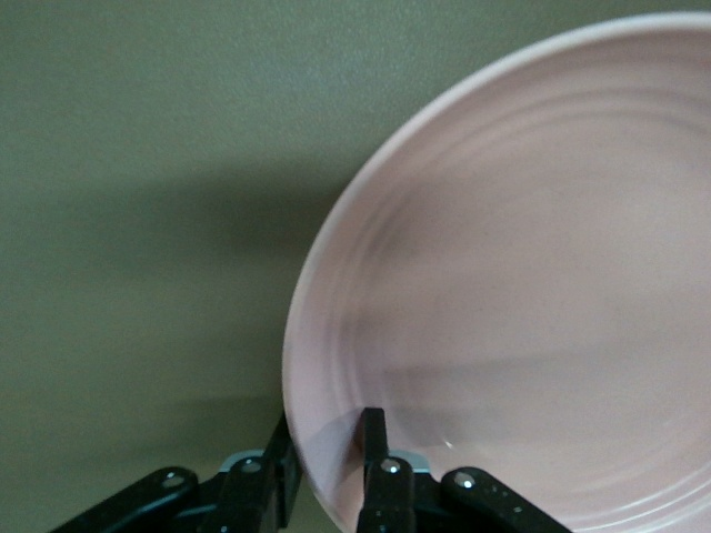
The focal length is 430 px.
Input: Which sits closer to the camera, the spot at (230, 262) or the spot at (536, 78), in this frame?
Output: Of the spot at (230, 262) and the spot at (536, 78), the camera is closer to the spot at (536, 78).
Input: How far is the spot at (536, 78) located from the spot at (122, 282)?
Output: The segment joining the spot at (536, 78) and the spot at (122, 282) has a length of 13.8 centimetres.
Input: How far away does the spot at (581, 480) sit from the point where this was shot?
Output: The range from the camera to the spot at (581, 480) is 15.2 centimetres.
Input: Distance of the spot at (38, 228) from the lens?
Output: Measured from the camera, the spot at (38, 228) is 13.4 centimetres away.
Input: How far is the spot at (300, 92) located from the spot at (38, 228)?
Output: Straight-line distance, the spot at (300, 92) to the spot at (38, 228): 9.2 centimetres.
